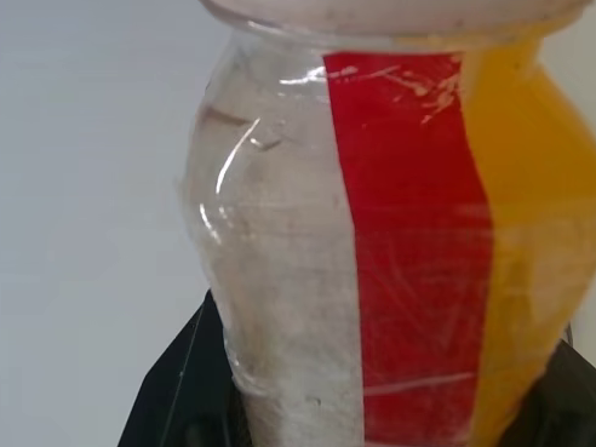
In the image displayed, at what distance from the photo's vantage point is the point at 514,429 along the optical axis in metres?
0.064

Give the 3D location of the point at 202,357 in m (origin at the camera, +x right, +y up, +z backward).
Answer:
(-0.013, -0.019, -0.066)

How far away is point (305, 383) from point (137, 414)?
2.3 centimetres

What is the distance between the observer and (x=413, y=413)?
61 millimetres

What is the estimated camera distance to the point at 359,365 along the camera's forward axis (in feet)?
0.197

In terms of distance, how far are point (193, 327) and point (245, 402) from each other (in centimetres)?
1.3

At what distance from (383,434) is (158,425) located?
0.030 m

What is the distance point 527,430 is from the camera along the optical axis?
0.063m

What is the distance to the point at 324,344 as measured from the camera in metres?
0.061

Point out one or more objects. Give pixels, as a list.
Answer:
- bottle (410, 245)

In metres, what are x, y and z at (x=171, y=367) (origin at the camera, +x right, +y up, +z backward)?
(-0.018, -0.020, -0.067)

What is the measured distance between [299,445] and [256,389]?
0.011m

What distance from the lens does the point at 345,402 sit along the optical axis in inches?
2.42

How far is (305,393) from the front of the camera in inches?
2.47

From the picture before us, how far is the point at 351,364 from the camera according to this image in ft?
0.197
